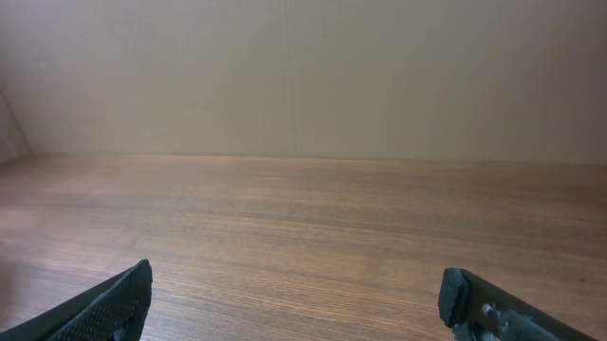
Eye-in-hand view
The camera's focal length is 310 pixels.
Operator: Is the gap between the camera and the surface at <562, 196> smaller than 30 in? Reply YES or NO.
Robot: YES
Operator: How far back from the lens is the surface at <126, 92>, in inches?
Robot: 28.3 in
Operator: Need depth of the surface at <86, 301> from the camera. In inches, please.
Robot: 2.7 in
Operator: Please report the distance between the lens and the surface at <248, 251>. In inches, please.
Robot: 15.7 in
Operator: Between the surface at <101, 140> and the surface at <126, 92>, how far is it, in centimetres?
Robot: 18.1 cm
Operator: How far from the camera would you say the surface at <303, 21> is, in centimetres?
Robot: 54.6 cm
